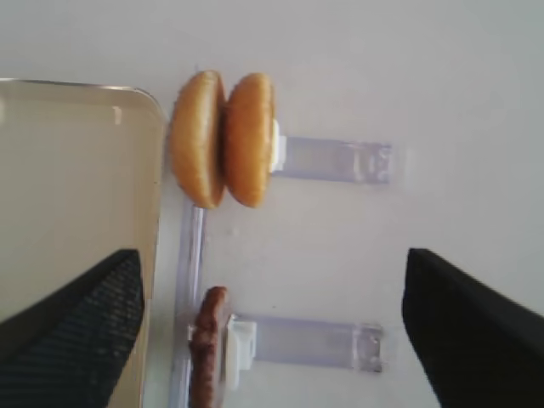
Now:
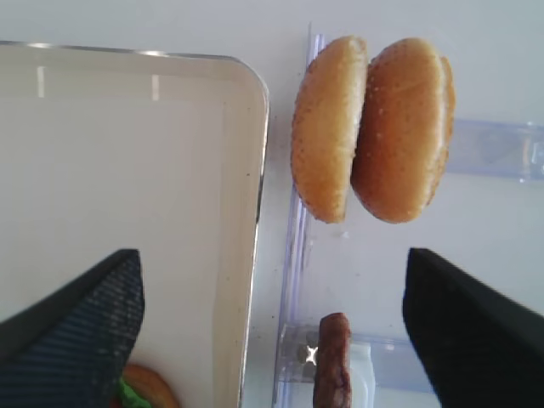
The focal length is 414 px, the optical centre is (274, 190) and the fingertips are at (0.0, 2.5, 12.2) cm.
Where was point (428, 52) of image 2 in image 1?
[260, 79]
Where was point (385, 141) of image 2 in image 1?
[233, 141]
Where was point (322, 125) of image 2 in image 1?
[183, 127]
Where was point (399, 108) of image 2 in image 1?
[240, 117]
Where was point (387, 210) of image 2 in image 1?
[241, 193]
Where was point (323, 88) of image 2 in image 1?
[184, 102]
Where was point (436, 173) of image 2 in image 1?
[267, 162]
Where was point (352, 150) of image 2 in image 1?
[203, 143]
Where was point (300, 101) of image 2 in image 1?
[173, 113]
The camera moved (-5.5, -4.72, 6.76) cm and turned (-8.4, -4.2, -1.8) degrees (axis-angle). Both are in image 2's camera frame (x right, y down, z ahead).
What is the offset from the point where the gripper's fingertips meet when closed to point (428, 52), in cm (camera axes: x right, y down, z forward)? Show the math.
Same point in image 1: (260, 79)
Lens distortion: small
With the camera's turn undone = (260, 79) rotated by (8.4, 4.2, 1.8) degrees = (295, 11)
Disparity in x = 295 - 428 = -133 px
Pixels from centre = 295 - 274 = 21 px
Depth = (focal length * move right - pixels from centre * move ahead) / disparity = (414 * (-5.5) - 21 * 6.76) / (-133) = (-2277 - 141.96) / (-133) = -2418.96 / (-133) = 18.2 cm
Right of the camera = (x - centre x) * depth / focal length = (428 - 274) * 18.2 / 414 = 6.8 cm
Down from the camera = (y - centre y) * depth / focal length = (52 - 190) * 18.2 / 414 = -6.1 cm
Offset = (right, down, depth) - fingertips = (6.8, -6.1, 18.2) - (0.0, 2.5, 12.2) = (6.8, -8.6, 6.0) cm
Is that point where the fingertips would close? no
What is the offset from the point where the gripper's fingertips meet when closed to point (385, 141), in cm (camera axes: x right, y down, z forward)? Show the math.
Same point in image 1: (233, 141)
Lens distortion: small
With the camera's turn undone = (233, 141) rotated by (8.4, 4.2, 1.8) degrees = (265, 77)
Disparity in x = 265 - 385 = -120 px
Pixels from centre = 265 - 274 = -9 px
Depth = (focal length * move right - pixels from centre * move ahead) / disparity = (414 * (-5.5) - (-9) * 6.76) / (-120) = (-2277 - (-60.84)) / (-120) = -2216.16 / (-120) = 18.5 cm
Right of the camera = (x - centre x) * depth / focal length = (385 - 274) * 18.5 / 414 = 5.0 cm
Down from the camera = (y - centre y) * depth / focal length = (141 - 190) * 18.5 / 414 = -2.2 cm
Offset = (right, down, depth) - fingertips = (5.0, -2.2, 18.5) - (0.0, 2.5, 12.2) = (5.0, -4.7, 6.3) cm
Is that point where the fingertips would close? no
